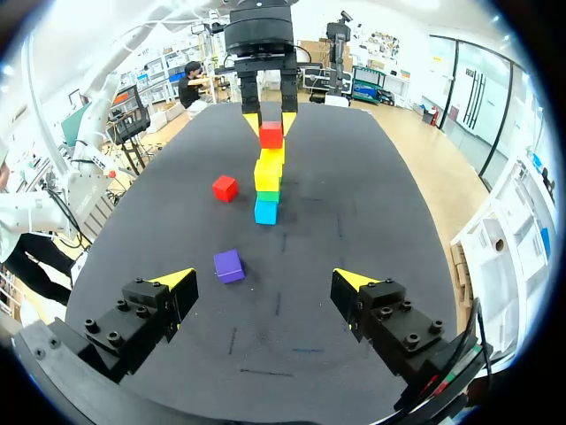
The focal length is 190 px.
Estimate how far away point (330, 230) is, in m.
0.267
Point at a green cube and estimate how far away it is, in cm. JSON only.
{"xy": [271, 197], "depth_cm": 26.0}
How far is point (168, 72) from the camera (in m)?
3.150
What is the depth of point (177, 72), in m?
3.182
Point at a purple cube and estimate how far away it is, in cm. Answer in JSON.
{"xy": [226, 261], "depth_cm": 21.2}
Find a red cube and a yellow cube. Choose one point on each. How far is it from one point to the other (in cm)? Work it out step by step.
Red cube: pixel (225, 188), depth ~ 29.8 cm
Yellow cube: pixel (268, 172), depth ~ 22.6 cm
Offset across the image ~ 7.3 cm
Depth offset = 29.8 - 22.6 = 7.2 cm
Total distance = sqrt(offset across the image**2 + depth offset**2) = sqrt(7.3**2 + 7.2**2) = 10.3 cm
